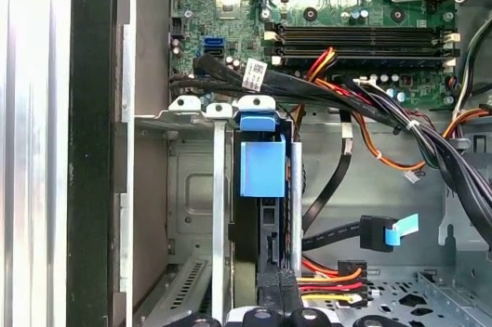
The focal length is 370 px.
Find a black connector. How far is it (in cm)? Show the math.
Position in the image: (373, 226)
Edges: (374, 250), (378, 216)
Size in the image = √((378 - 374)² + (250 - 216)²) = 34 px
Real size ≈ 1.4 cm
Depth = focal length × real size / size in the image = 370 × 1.4 / 34 = 15.2 cm
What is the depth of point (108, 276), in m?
0.159
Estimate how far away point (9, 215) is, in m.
0.335
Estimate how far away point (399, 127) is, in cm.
26.1
